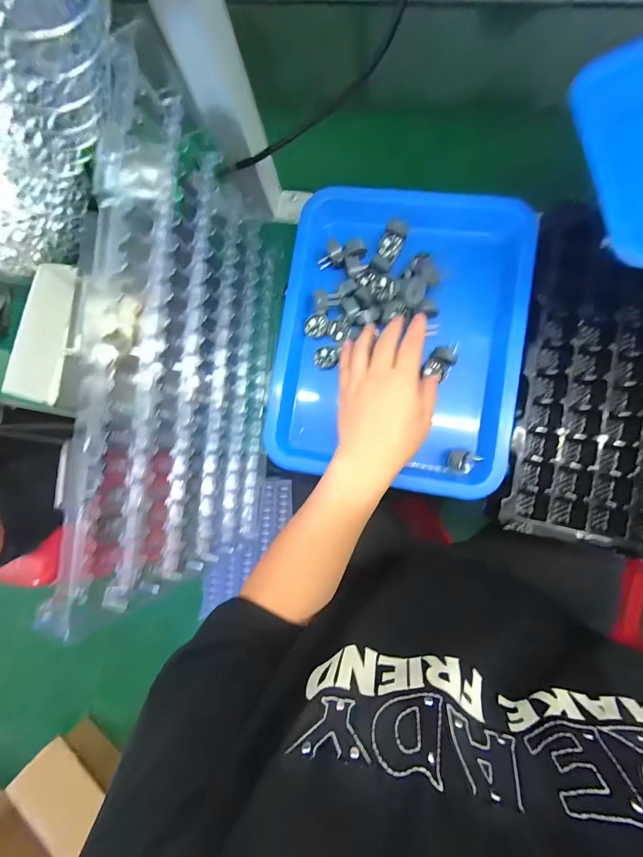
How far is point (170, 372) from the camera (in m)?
0.300
